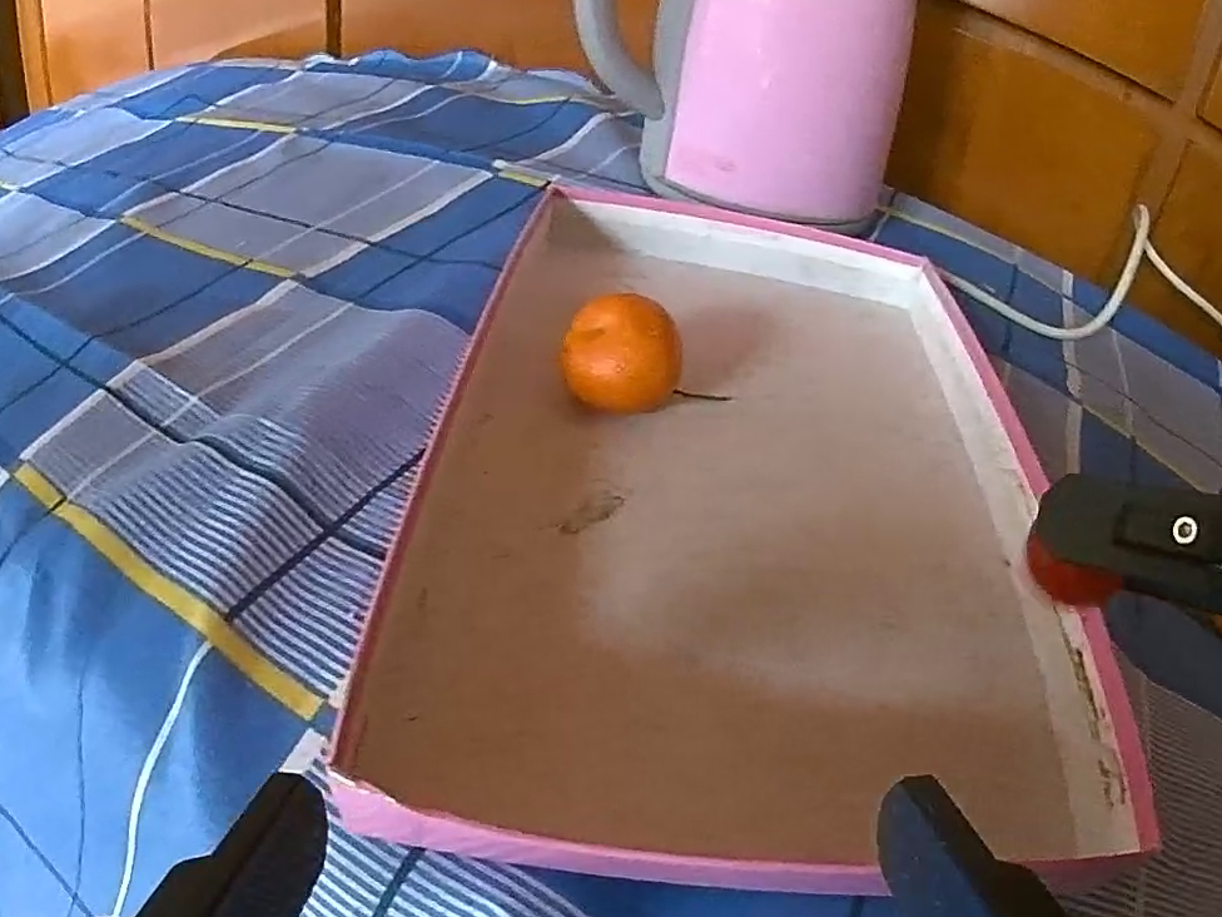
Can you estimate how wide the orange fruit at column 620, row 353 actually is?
Approximately 4.0 cm.
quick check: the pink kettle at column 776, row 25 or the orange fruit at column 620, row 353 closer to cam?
The orange fruit is nearer the lens.
